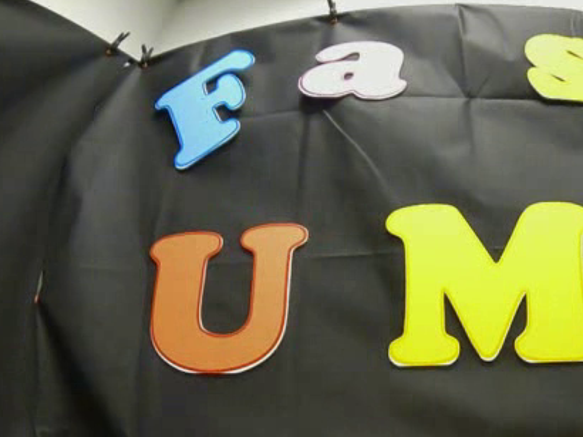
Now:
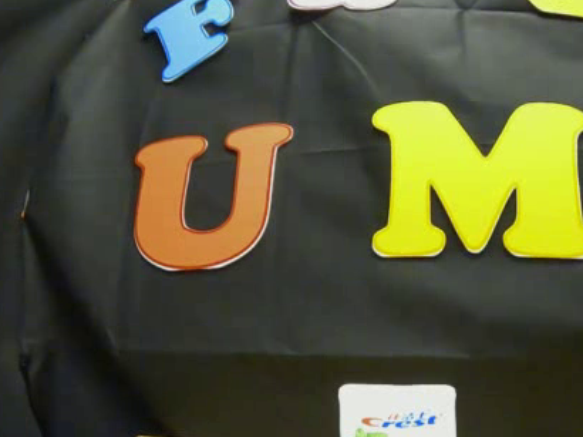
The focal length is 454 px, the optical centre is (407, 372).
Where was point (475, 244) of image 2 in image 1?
[488, 351]
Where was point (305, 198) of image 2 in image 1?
[321, 304]
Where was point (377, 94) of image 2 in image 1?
[390, 195]
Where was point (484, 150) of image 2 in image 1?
[494, 255]
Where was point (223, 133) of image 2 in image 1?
[239, 231]
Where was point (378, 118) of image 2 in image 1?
[392, 223]
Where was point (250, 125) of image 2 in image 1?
[265, 224]
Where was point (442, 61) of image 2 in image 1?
[452, 159]
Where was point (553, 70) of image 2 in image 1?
[558, 164]
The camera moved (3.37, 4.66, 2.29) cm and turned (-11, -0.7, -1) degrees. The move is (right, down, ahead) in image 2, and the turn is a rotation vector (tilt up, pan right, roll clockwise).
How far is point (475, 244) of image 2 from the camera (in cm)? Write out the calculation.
Same point in image 1: (488, 351)
Lens distortion: too large to triangulate
Depth by eye ≈ 63.2 cm
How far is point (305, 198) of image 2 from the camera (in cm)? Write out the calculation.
Same point in image 1: (321, 304)
Lens distortion: too large to triangulate
Depth by eye ≈ 62.2 cm
